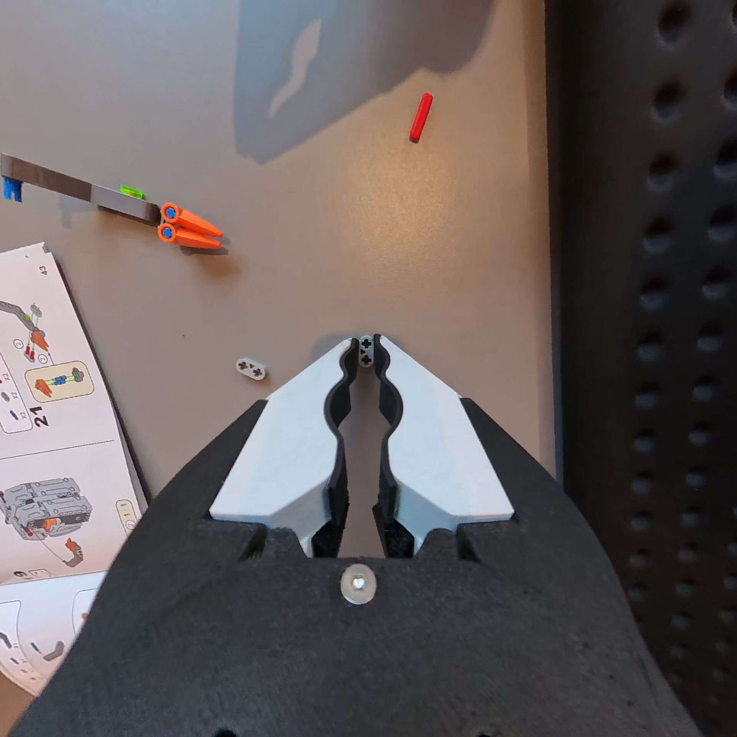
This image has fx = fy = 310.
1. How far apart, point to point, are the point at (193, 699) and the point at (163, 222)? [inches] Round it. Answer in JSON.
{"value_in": 6}
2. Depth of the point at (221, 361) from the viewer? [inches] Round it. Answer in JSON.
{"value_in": 6}
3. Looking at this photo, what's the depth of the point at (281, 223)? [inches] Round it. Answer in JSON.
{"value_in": 6}
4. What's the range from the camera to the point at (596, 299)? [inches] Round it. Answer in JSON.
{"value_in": 5}
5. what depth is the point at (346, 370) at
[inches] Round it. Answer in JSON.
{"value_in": 4}
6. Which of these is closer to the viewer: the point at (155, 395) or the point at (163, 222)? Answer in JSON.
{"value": "point at (163, 222)"}
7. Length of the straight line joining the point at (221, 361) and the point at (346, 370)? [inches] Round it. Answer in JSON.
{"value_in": 3}
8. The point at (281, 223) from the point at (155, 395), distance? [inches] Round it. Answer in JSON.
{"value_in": 4}
